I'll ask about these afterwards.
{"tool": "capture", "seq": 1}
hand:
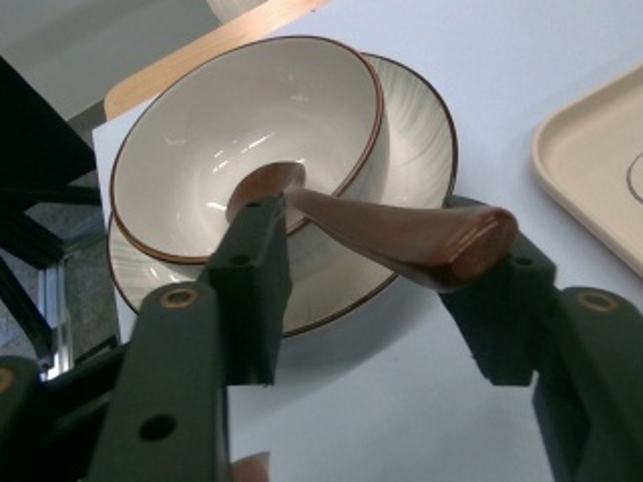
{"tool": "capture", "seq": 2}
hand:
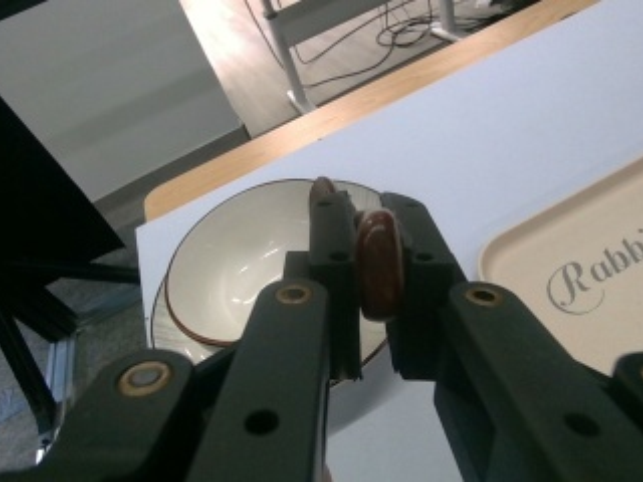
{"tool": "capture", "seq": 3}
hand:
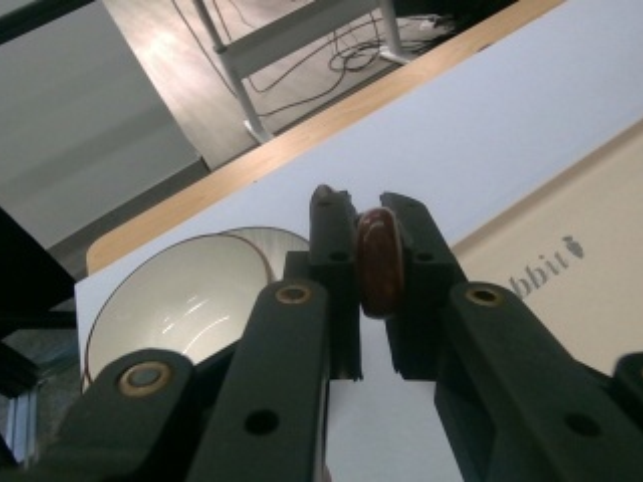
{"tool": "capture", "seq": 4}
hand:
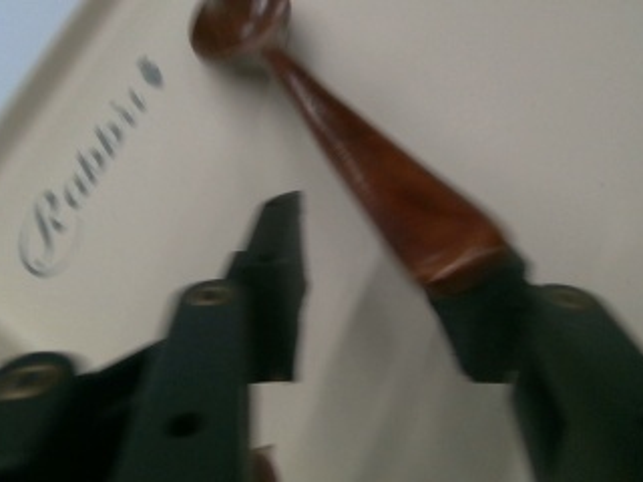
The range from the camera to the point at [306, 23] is 17.7 cm.
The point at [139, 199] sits 17.2 cm from the camera.
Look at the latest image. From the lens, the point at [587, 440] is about 5.2 cm away.
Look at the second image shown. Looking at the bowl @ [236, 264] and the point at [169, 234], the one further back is the point at [169, 234].
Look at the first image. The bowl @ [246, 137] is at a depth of 21.2 cm.
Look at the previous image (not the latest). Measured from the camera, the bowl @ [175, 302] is 28.9 cm away.
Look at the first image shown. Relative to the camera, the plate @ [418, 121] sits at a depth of 21.5 cm.
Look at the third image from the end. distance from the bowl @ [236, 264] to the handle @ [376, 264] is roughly 20.0 cm
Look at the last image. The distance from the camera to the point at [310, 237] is 14.7 cm.
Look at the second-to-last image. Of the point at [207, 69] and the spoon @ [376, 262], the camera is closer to the spoon @ [376, 262].
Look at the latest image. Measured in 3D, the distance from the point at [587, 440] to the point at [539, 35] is 14.1 cm.
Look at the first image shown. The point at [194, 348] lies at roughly 6.5 cm from the camera.
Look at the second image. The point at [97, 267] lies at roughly 122.9 cm from the camera.
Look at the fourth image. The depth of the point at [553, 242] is 12.5 cm.
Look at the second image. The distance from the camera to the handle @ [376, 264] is 8.9 cm.
